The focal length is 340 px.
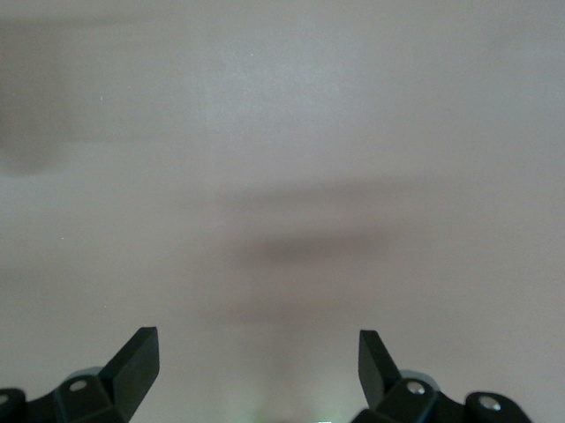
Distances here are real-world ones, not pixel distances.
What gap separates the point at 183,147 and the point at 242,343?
35.7 centimetres

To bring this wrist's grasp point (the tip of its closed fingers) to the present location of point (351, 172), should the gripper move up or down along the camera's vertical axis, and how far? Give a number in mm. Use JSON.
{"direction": "up", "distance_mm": 124}

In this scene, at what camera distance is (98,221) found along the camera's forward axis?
56.9cm

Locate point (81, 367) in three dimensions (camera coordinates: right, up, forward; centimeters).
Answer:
(-38.1, -29.2, 63.5)

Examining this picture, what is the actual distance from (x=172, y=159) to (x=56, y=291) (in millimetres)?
324

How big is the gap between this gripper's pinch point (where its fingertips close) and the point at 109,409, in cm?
8.3

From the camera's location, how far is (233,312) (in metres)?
0.601

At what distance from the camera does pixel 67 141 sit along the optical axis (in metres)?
0.540

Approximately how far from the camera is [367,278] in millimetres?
580

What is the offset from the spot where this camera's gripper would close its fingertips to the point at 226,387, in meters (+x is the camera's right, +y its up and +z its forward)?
(-0.099, -0.268, 0.474)

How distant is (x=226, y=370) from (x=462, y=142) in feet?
1.851

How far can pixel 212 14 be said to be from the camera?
492 millimetres

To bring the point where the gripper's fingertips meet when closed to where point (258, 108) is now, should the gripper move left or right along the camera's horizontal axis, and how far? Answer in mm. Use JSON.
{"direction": "left", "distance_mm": 30}

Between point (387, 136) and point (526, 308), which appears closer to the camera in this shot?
point (387, 136)

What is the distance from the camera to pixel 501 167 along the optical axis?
1.747ft

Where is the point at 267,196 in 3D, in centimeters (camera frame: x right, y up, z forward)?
(-2.9, 2.6, 55.2)

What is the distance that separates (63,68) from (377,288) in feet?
2.005

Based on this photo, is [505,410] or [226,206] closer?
[505,410]

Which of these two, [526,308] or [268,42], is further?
[526,308]

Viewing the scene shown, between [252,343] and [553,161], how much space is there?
57.8cm

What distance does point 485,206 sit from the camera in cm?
54.7

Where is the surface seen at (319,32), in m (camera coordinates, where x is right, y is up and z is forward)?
(0.050, 0.264, 0.494)

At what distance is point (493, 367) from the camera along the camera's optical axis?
614 mm

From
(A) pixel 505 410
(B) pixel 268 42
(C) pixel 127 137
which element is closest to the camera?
(A) pixel 505 410

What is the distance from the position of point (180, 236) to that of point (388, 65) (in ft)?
1.389

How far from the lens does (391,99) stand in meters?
0.513

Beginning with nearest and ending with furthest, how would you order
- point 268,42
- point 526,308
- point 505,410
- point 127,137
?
point 505,410 → point 268,42 → point 127,137 → point 526,308
